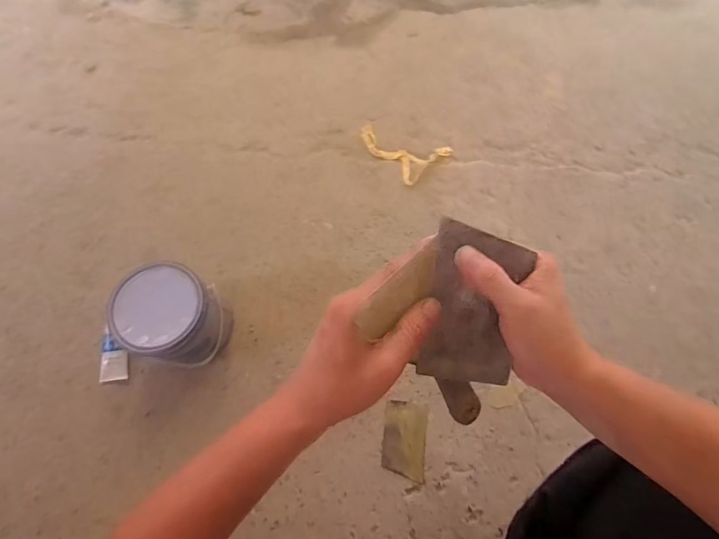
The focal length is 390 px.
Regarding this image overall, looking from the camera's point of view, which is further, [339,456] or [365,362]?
[339,456]

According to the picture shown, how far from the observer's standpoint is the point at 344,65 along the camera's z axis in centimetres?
97.3

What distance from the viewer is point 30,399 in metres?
0.730

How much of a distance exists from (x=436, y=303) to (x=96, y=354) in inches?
29.61

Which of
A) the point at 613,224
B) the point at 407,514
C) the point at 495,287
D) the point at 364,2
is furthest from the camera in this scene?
the point at 364,2

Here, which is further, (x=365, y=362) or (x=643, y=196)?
(x=643, y=196)

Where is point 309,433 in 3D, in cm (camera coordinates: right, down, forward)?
(-3.6, 11.9, 28.2)

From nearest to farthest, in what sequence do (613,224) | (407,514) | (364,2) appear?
1. (407,514)
2. (613,224)
3. (364,2)

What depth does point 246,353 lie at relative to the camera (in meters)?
0.766

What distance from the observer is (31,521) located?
670mm

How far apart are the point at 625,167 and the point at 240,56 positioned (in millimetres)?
978

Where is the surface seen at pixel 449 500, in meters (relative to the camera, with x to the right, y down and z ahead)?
(0.153, 0.395, 0.667)

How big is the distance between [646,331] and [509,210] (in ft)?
1.134

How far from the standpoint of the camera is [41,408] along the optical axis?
728mm

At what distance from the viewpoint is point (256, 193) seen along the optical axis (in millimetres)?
856

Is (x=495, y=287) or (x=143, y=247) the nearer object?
(x=495, y=287)

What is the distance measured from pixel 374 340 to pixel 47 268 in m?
0.870

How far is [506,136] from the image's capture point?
910mm

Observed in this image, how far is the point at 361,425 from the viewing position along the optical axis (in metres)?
0.702

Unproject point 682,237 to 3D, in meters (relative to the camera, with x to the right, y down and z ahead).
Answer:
(0.667, -0.066, 0.805)

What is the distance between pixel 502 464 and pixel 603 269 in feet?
1.411

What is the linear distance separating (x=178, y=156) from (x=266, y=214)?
0.287m

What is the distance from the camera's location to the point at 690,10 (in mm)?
1001
